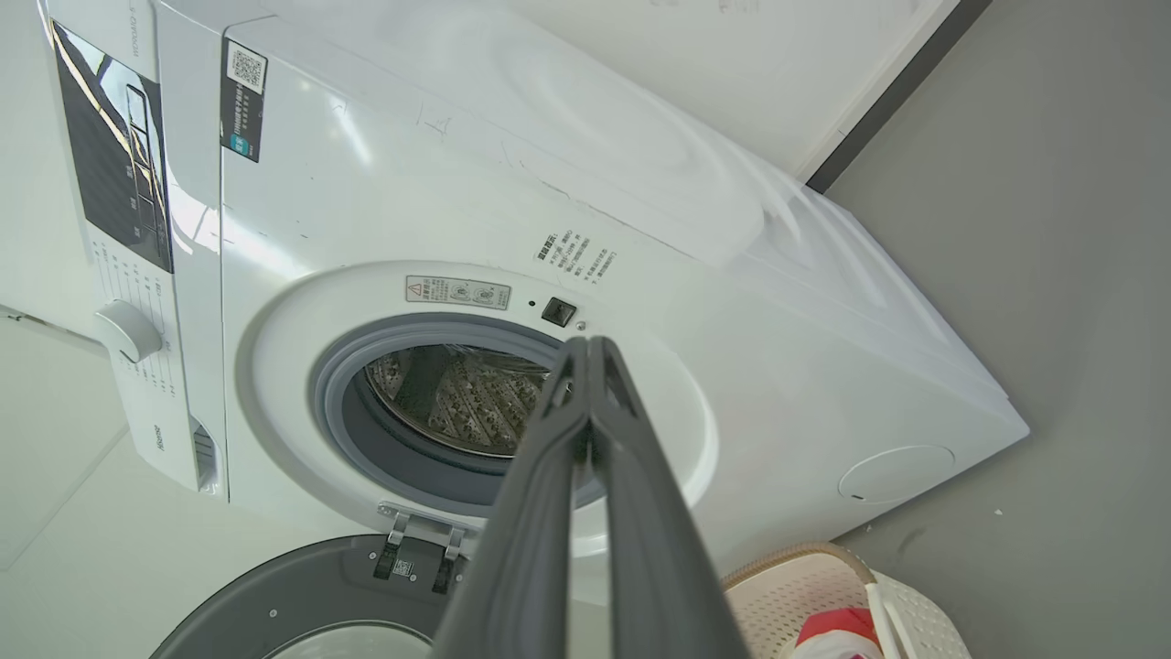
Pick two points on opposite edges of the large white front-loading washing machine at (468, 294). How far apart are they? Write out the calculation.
Real span ≈ 88.7 cm
Endpoints: (97, 294), (920, 294)
Span in the image = 920 − 97 = 823 px
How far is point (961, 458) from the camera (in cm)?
44.1
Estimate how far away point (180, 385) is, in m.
0.43
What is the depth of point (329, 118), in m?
0.26
